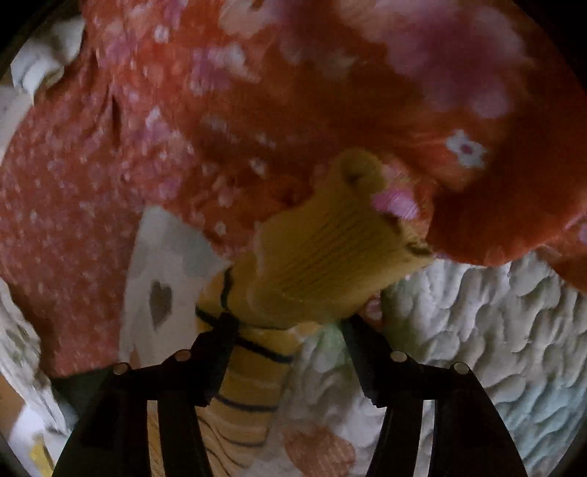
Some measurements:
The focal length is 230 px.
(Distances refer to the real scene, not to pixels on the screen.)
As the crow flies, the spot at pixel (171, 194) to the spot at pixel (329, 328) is 0.205 meters.
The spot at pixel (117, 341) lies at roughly 0.380 meters from the camera.
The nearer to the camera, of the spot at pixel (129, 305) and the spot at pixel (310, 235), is the spot at pixel (310, 235).
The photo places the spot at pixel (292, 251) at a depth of 0.068 meters.
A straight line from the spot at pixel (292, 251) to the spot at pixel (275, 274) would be 0.010 meters long.
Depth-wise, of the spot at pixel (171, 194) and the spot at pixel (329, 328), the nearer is the spot at pixel (329, 328).
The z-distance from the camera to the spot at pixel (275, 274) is 0.072 meters.
